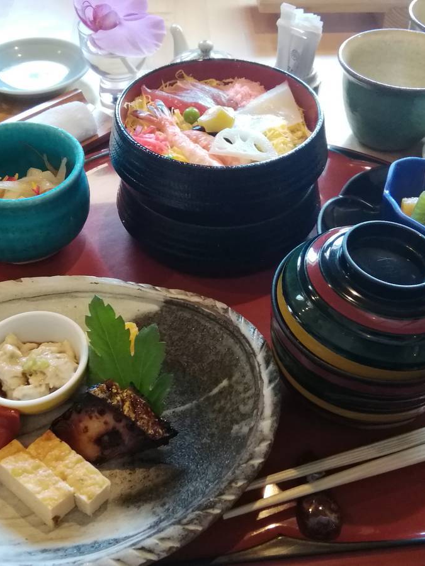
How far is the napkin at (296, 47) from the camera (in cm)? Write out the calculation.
Edge pixels: (302, 9), (289, 73)
Real span ≈ 6.2 cm
Span in the image = √((302 - 289)² + (73 - 9)²) = 65 px
Focal length ≈ 570 px
Depth = focal length × real span / span in the image = 570 × 6.2 / 65 = 54.4 cm
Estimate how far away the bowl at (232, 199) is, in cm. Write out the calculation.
Edge pixels: (109, 156), (327, 156)
Real span ≈ 15.1 cm
Span in the image = 327 - 109 = 218 px
Depth = focal length × real span / span in the image = 570 × 15.1 / 218 = 39.5 cm
